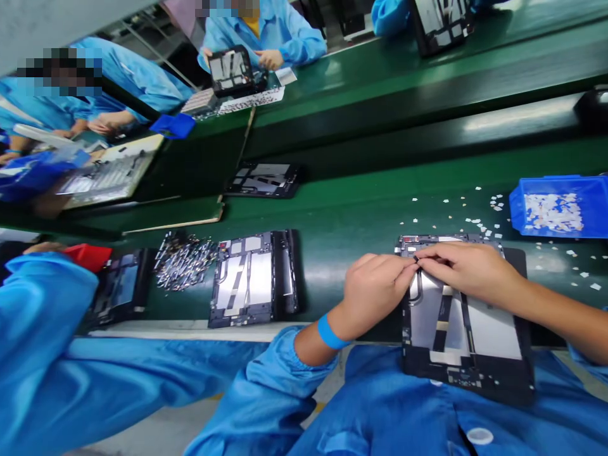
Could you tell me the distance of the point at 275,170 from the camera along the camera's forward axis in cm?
64.8

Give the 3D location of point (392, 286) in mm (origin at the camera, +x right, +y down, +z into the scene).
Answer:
(109, 97, 230)

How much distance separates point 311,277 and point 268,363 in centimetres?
20.7

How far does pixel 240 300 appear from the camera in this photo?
469 mm

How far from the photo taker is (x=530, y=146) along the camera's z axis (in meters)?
0.33

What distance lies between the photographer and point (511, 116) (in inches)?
15.31

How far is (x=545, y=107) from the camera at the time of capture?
0.36 metres

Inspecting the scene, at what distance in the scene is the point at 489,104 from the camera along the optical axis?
419mm

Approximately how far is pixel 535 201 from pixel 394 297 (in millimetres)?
386

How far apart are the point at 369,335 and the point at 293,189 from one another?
493 mm

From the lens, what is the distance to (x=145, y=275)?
29.02 inches

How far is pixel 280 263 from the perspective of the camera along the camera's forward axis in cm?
48.6

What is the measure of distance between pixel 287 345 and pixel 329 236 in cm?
27.6

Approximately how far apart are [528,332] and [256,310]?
0.44 m

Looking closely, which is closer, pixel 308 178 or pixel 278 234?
pixel 278 234

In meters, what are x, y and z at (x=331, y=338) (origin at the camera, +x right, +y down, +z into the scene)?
(0.037, 0.192, 0.264)

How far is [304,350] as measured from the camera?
289 millimetres

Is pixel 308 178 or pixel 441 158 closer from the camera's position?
pixel 441 158

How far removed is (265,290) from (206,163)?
2.225 feet

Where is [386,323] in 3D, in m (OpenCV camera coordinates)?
(0.146, 0.227, 0.336)
